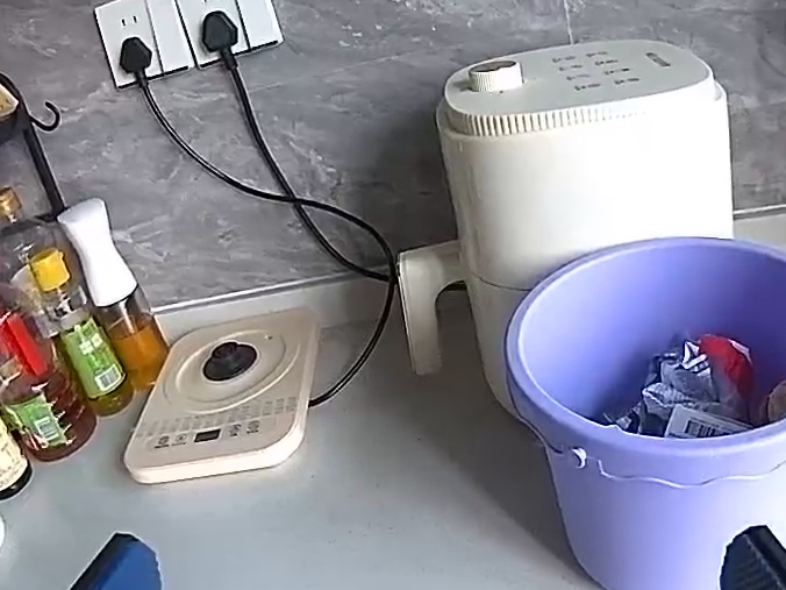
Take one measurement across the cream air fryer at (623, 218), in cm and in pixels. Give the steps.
Actual span ~ 19.2 cm
Edges: (458, 231), (731, 211)
Span in the image = sqrt((731 - 458)**2 + (231 - 211)**2) = 274 px
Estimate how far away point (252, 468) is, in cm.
57.2
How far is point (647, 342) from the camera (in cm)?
46.7
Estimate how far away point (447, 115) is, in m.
0.485
